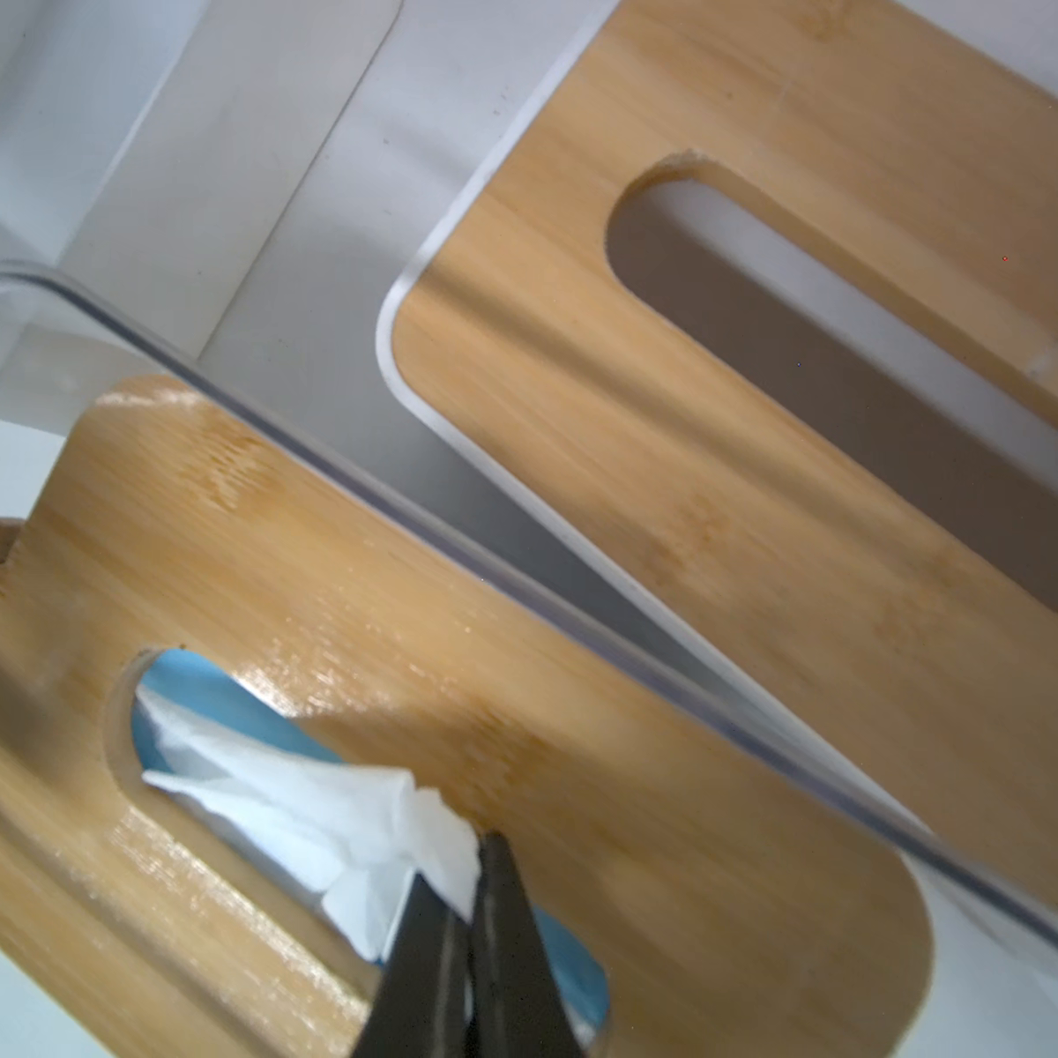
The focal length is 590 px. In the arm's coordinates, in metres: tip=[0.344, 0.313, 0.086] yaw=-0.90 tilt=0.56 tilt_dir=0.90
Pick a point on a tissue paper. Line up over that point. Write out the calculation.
Tissue paper: at (335, 815)
Going straight down, the gripper lands at: (472, 807)
Offset right in the image ≈ -0.021 m
Offset up in the image ≈ 0.006 m
Image right, in the arm's axes = (cos(yaw), sin(yaw)) = (cos(-0.90), sin(-0.90)) = (0.622, -0.783)
Image up, in the arm's axes = (-sin(yaw), cos(yaw)) = (0.783, 0.622)
Move = offset right · image right + offset up · image up = -0.021 · (0.622, -0.783) + 0.006 · (0.783, 0.622) = (-0.008, 0.020) m
New position = tip + move = (0.344, 0.313) + (-0.008, 0.020) = (0.336, 0.333) m
Length of the move = √((-0.008)² + 0.020²) = 0.022 m
Lined up to begin with (within 0.02 m)? 0.022 ≥ 0.02, so no
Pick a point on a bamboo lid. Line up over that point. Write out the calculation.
Bamboo lid: at (242, 514)
Going straight down, the gripper lands at: (472, 807)
Offset right in the image ≈ -0.040 m
Offset up in the image ≈ 0.054 m
Image right, in the arm's axes = (cos(yaw), sin(yaw)) = (cos(-0.90), sin(-0.90)) = (0.622, -0.783)
Image up, in the arm's axes = (-sin(yaw), cos(yaw)) = (0.783, 0.622)
Move = offset right · image right + offset up · image up = -0.040 · (0.622, -0.783) + 0.054 · (0.783, 0.622) = (0.017, 0.065) m
New position = tip + move = (0.344, 0.313) + (0.017, 0.065) = (0.361, 0.378) m
Length of the move = √(0.017² + 0.065²) = 0.067 m
Lined up to begin with (within 0.02 m)? 0.067 ≥ 0.02, so no
